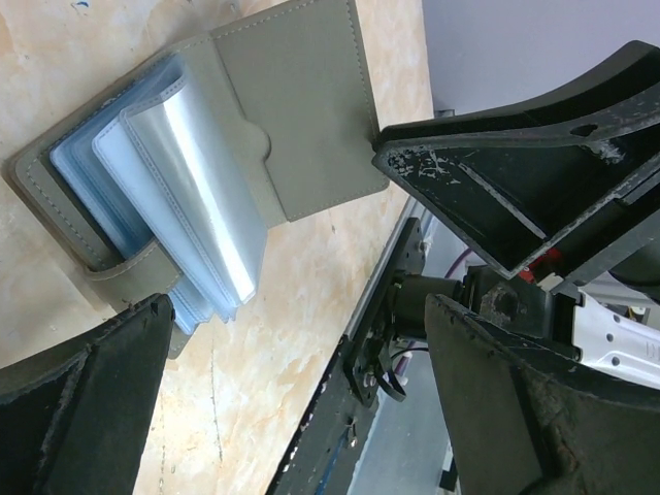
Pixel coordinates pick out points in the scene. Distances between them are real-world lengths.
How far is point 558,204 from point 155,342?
16.6 cm

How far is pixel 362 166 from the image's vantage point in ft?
0.687

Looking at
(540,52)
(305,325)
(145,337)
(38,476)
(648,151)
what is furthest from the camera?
(540,52)

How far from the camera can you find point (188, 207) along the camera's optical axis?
16.3 centimetres

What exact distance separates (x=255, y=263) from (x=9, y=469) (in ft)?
0.453

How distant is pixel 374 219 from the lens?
404 millimetres

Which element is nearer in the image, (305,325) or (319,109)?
(319,109)

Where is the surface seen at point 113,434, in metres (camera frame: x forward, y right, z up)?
(0.098, -0.050, -0.043)

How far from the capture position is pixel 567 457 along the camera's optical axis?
0.241 ft

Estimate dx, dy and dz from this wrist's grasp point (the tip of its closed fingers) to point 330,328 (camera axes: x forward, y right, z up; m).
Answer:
(0.192, 0.011, -0.042)

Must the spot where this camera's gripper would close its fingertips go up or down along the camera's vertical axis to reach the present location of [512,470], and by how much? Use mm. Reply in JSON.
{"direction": "down", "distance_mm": 25}

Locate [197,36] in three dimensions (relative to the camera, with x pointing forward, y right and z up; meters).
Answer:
(0.174, -0.053, 0.085)

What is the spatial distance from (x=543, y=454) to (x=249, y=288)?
135mm

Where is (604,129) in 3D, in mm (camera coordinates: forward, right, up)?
(165, 98, 42)

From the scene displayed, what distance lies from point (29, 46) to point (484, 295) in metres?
0.341

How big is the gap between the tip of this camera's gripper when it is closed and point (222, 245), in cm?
4.7

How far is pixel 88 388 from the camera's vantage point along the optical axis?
0.086 metres

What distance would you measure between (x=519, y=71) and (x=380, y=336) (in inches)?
14.95

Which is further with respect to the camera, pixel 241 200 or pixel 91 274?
pixel 241 200

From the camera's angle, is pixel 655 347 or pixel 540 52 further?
pixel 540 52

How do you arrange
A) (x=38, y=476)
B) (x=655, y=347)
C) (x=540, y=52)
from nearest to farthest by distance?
1. (x=38, y=476)
2. (x=655, y=347)
3. (x=540, y=52)

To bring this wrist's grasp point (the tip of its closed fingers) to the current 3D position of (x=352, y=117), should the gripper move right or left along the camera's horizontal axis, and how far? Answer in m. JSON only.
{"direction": "right", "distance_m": 0.020}

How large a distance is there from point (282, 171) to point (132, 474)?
140mm

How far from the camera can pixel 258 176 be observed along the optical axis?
20.9 centimetres

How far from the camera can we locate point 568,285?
0.195 m

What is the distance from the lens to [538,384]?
82 mm

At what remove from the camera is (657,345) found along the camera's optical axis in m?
0.389
